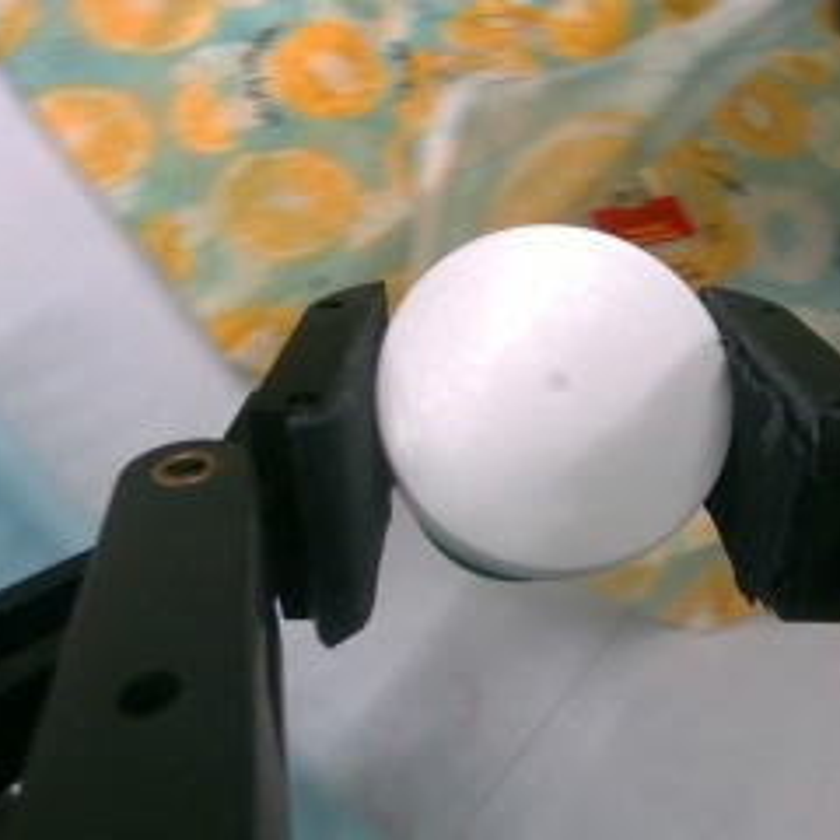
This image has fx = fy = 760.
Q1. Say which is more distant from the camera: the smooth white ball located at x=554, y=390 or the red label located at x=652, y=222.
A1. the red label

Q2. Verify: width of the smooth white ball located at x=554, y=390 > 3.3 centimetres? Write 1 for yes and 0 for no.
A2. 1

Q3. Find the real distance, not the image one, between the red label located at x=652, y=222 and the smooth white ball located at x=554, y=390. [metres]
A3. about 0.209 metres

